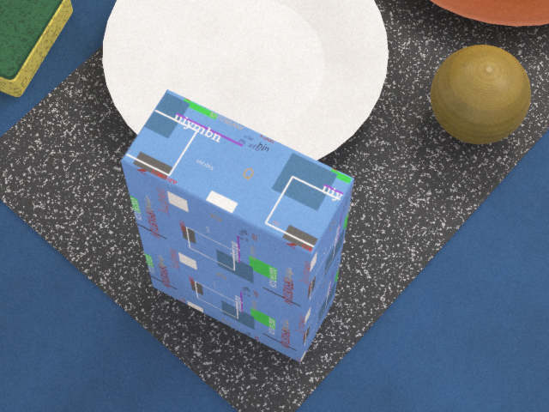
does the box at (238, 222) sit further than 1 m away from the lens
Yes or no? no
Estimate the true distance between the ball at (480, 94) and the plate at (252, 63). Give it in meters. 0.143 m
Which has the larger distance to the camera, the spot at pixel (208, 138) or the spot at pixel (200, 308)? the spot at pixel (200, 308)
